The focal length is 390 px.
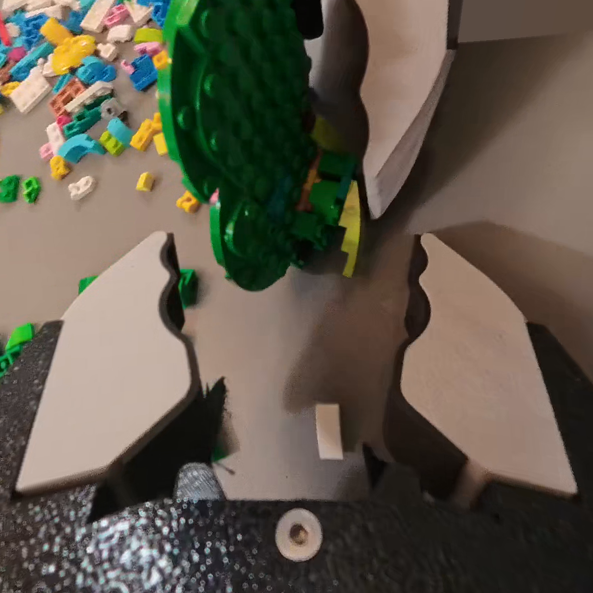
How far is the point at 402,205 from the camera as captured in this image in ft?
0.49

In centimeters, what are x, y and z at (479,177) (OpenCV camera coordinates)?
(6.7, -4.4, 14.0)

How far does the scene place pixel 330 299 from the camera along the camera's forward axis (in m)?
0.15

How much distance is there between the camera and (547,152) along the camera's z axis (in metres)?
0.13

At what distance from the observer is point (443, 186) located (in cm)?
14.4

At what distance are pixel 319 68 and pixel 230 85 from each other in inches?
4.10

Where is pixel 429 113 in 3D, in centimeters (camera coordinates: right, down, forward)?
(4.0, -5.6, 11.3)

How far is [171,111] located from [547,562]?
9.5 cm

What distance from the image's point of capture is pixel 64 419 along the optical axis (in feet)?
0.23

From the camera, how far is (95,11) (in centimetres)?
22.8

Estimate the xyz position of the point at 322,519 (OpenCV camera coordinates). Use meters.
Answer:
(0.003, 0.028, 0.054)

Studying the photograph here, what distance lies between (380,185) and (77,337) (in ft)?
0.32

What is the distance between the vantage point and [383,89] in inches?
4.33

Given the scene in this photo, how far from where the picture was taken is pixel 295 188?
0.396 feet

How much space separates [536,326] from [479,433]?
3.5cm

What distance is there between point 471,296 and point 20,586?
9.5 centimetres

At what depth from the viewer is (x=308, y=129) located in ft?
0.40
